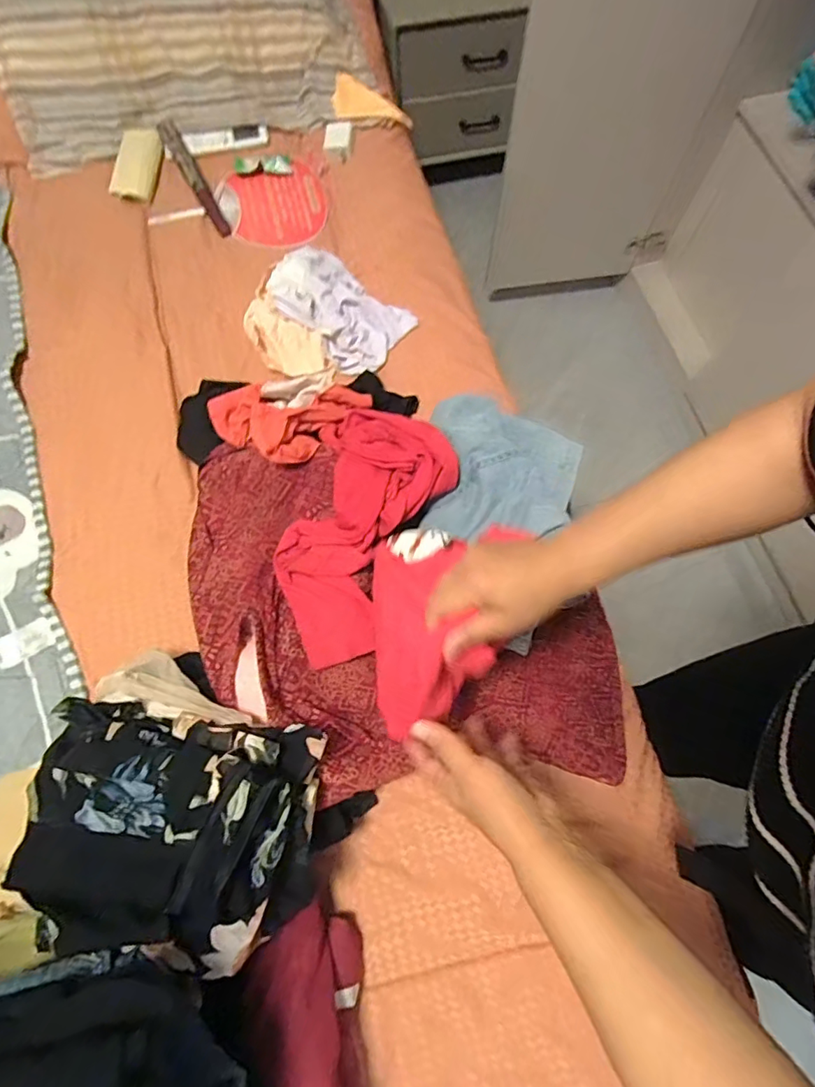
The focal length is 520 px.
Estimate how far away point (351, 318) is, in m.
0.837
